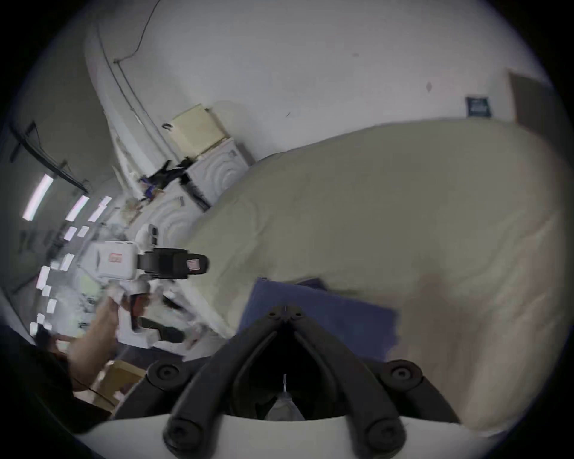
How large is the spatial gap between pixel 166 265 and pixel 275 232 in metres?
0.30

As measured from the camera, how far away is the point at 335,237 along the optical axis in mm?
346

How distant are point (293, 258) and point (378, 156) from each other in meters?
0.46

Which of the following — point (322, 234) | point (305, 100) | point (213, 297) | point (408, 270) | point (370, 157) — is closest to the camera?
point (408, 270)

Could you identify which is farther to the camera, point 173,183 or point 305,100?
point 173,183

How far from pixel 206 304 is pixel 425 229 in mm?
565

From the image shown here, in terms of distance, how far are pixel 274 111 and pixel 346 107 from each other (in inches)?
22.05

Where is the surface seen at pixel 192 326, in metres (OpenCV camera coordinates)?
(-0.738, 0.754, 1.052)

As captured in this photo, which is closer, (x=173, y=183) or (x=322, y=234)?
(x=322, y=234)

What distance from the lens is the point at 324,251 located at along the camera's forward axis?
336 mm

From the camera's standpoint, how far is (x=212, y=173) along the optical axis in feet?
4.18

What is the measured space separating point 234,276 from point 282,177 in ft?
1.74

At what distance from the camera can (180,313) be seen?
127.8cm

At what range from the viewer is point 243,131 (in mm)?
1411

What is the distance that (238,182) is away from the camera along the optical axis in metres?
1.21

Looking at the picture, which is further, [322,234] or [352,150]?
[352,150]

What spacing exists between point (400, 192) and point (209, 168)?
53.45 inches

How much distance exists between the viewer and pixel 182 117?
112.2 centimetres

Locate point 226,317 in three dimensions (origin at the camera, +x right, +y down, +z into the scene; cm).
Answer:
(-14.3, 20.8, 35.3)

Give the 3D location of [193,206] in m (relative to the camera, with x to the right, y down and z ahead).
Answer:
(-0.717, -0.176, 1.165)

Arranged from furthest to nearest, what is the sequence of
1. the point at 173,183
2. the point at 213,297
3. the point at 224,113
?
the point at 224,113 > the point at 173,183 > the point at 213,297

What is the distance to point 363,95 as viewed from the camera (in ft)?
2.42

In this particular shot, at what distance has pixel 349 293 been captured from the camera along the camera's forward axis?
245 mm
